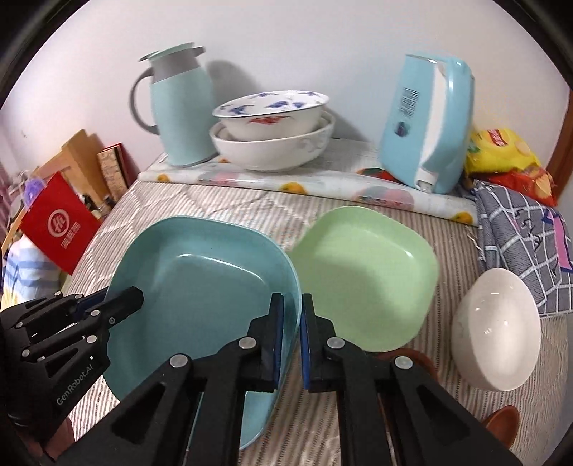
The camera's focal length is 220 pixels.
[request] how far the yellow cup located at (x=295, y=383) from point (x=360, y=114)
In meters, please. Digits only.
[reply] not found
[request] From the camera, how far is the teal jug located at (x=179, y=108), in meters? Digits only.
[reply] 0.290
[request] How far off is point (x=198, y=390) from the blue kettle located at (x=426, y=122), in meters? Digits only.
[reply] 0.328
[request] Find a green square plate and give the pixel.
[reply] (x=365, y=276)
